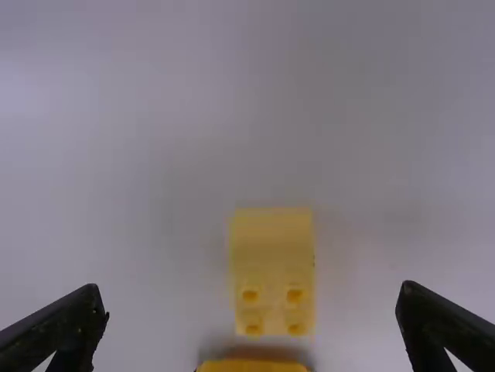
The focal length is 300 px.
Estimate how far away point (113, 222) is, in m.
0.134
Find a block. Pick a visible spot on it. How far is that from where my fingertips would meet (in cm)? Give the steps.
Where the fingertips would meet: at (250, 301), depth ≈ 9.5 cm
Block: at (271, 239), depth ≈ 11.2 cm
Forward = object depth − fingertip depth = 11.2 − 9.5 = 1.7 cm
Right of the fingertips ≈ 0.8 cm
Down from the fingertips ≈ -1.6 cm
Distance = √(forward² + right² + down²) = √(1.7² + 0.8² + (-1.6)²) = 2.5 cm
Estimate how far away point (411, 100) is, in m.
0.105
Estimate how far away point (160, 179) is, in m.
0.124
